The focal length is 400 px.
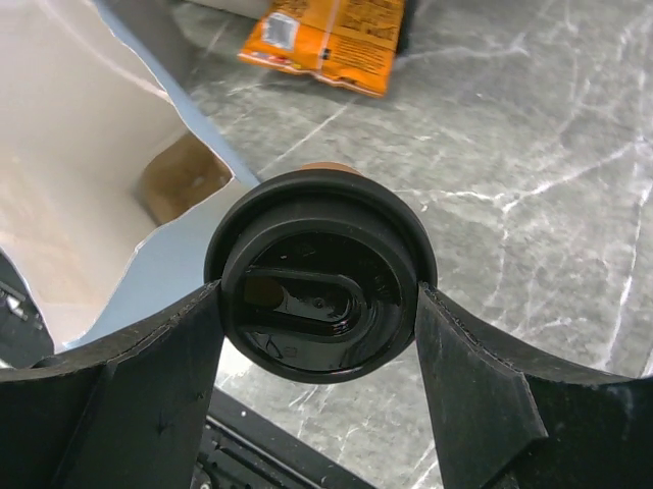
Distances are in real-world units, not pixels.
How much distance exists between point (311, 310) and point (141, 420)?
0.244 feet

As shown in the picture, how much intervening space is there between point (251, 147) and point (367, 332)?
38.1 centimetres

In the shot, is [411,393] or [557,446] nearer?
[557,446]

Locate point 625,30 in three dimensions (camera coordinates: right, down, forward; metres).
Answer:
(0.344, -0.250, 0.469)

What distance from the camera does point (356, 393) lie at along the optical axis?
0.41 m

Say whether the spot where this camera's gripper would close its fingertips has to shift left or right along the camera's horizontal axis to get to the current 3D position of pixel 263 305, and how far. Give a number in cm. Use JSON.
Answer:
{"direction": "left", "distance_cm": 2.1}

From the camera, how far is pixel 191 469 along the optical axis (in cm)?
11.5

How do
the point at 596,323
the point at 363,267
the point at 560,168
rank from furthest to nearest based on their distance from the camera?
1. the point at 560,168
2. the point at 596,323
3. the point at 363,267

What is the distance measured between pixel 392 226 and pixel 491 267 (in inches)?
12.64

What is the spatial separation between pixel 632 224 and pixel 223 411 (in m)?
0.48

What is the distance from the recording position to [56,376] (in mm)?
62

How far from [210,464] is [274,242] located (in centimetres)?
36.5

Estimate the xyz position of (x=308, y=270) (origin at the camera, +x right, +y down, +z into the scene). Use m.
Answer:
(-0.009, 0.010, 0.141)

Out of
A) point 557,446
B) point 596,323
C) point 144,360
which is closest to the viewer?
point 557,446

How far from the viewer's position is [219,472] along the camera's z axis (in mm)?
401

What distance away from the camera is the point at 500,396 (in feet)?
0.23

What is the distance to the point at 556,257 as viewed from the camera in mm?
423

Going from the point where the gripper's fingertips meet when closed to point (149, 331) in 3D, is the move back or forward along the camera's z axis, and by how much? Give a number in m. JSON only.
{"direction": "back", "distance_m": 0.053}

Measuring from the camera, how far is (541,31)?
1.569 feet

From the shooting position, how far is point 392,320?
5.84 inches

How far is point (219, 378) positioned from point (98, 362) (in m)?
0.38

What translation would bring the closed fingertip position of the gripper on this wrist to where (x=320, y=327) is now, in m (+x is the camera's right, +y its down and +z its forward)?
(0.000, 0.013, 0.001)

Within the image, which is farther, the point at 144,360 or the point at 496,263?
the point at 496,263

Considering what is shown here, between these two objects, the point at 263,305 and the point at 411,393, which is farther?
the point at 411,393

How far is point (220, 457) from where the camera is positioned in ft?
1.33

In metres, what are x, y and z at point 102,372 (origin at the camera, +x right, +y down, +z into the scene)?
(-0.042, 0.023, 0.071)

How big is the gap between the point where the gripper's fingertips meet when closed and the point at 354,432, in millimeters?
312
